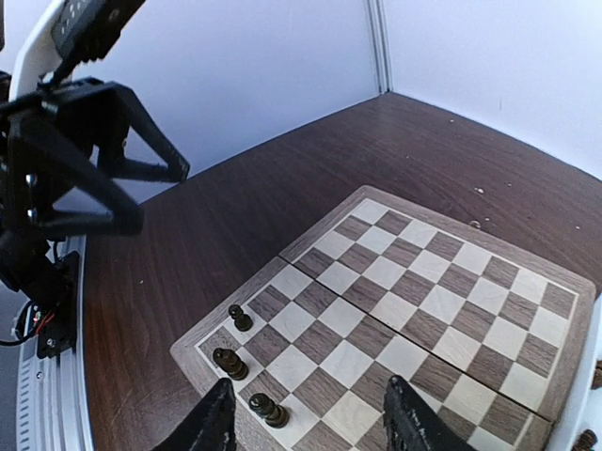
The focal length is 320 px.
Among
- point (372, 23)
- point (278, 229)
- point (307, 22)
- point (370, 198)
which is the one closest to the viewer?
point (370, 198)

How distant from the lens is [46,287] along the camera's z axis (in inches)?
12.74

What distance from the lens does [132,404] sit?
0.796 feet

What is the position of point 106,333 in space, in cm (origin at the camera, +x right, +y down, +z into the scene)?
(-23.6, 13.1, 31.3)

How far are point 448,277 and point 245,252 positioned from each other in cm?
22.8

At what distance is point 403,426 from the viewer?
7.1 centimetres

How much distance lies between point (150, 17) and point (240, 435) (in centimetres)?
57.6

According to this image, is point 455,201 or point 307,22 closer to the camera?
point 455,201

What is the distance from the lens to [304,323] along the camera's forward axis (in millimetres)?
257

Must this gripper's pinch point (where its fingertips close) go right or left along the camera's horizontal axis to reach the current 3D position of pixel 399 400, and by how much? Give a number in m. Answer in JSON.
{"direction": "right", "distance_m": 0.024}

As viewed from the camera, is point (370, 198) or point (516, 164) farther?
point (516, 164)

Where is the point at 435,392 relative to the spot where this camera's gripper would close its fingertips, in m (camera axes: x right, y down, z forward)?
(0.090, 0.064, 0.097)

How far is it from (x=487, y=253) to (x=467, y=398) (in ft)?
0.468

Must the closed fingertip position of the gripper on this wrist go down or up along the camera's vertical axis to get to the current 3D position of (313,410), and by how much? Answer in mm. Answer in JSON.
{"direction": "down", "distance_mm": 78}

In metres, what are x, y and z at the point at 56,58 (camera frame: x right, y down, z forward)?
(-0.135, -0.089, 0.121)

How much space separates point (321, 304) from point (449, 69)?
53.3 centimetres

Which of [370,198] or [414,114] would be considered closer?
[370,198]

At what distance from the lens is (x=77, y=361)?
285mm

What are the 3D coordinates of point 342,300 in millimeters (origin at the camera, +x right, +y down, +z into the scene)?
(32, 66, 266)

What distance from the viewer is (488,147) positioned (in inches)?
17.45

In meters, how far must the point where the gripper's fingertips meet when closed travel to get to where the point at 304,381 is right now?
0.142

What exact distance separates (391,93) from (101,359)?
0.727 metres

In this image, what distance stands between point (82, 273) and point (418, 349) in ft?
1.527

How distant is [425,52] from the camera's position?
56.2cm

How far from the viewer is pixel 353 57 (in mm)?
647

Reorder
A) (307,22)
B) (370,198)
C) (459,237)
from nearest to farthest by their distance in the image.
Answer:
(459,237) < (370,198) < (307,22)

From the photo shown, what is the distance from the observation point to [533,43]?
354 mm
